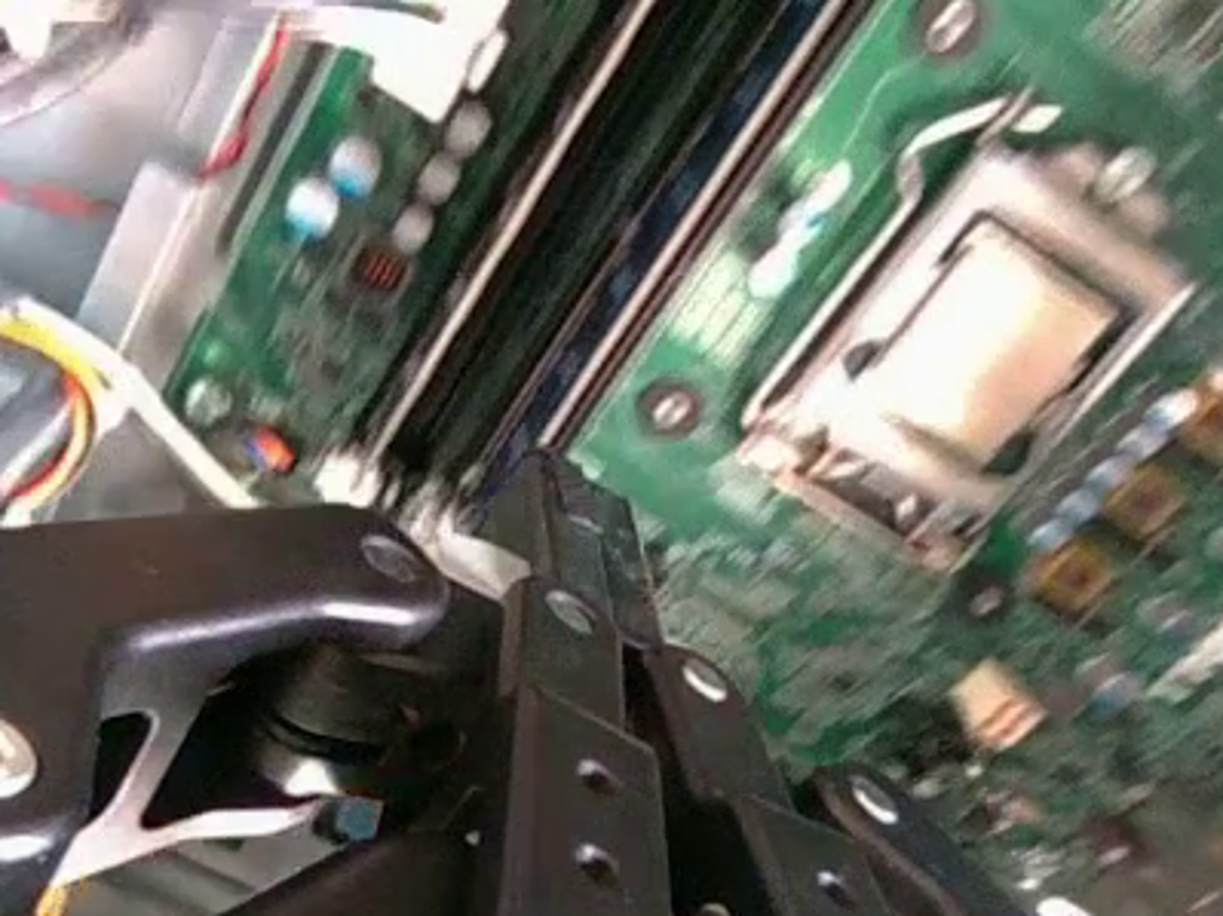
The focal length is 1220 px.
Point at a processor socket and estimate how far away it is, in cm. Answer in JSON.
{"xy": [1006, 298], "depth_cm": 20.4}
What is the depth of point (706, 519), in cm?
23.3
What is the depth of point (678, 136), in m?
0.194
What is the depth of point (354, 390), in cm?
22.3
